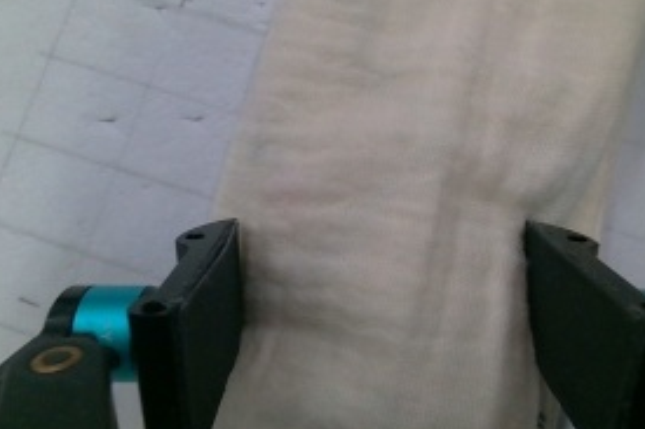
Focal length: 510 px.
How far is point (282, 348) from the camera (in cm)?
8.8
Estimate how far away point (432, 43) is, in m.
0.094
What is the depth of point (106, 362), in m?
0.063
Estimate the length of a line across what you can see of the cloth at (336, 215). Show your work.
Physical size ≈ 6.3 cm
Edges: (221, 185), (522, 265)
Size in the image = sqrt((522 - 221)^2 + (265 - 185)^2) = 311 px
